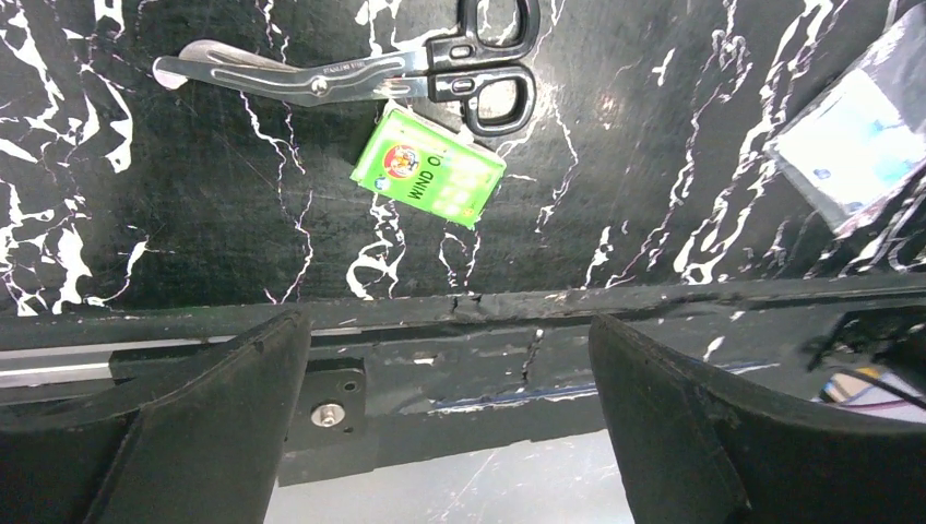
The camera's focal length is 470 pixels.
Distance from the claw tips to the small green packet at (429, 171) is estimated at 7.4 centimeters.
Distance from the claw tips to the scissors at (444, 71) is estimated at 10.7 centimeters.
